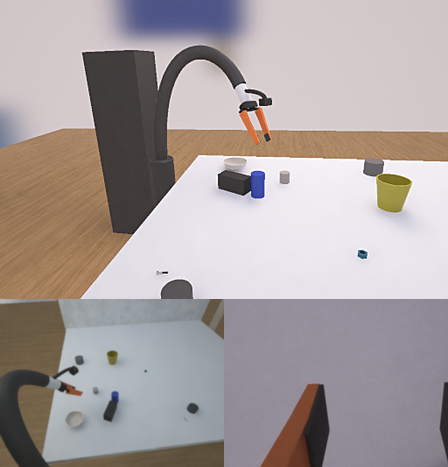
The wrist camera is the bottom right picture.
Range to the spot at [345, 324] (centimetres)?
Around 22.9 cm.
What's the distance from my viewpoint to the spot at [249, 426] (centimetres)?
24.0 cm from the camera.
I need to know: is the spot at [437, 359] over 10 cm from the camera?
yes
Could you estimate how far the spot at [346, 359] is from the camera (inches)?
9.0 in or so.
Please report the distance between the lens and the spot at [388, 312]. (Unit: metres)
Around 0.224 m.
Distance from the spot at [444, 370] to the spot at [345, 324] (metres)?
Approximately 0.082 m.
